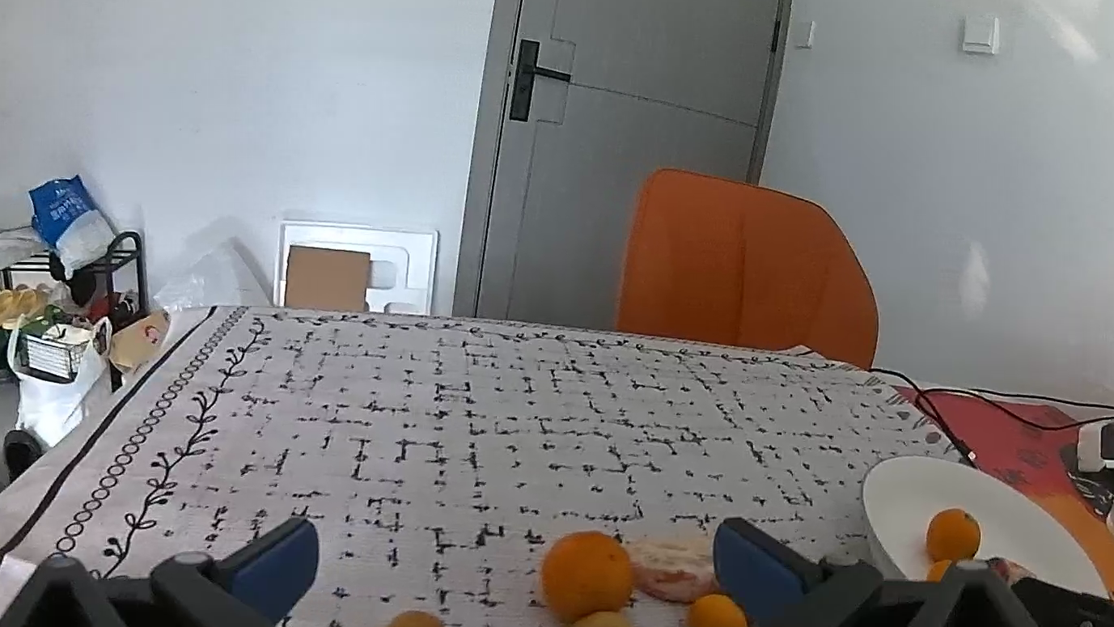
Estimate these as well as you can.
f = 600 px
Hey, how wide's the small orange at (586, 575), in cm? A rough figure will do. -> Best guess: 4 centimeters.
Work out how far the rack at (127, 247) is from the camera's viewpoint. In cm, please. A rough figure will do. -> That's 151 centimeters.
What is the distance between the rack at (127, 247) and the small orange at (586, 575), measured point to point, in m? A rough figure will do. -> Looks like 1.82 meters.
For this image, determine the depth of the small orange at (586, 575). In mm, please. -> It's 234 millimeters away.
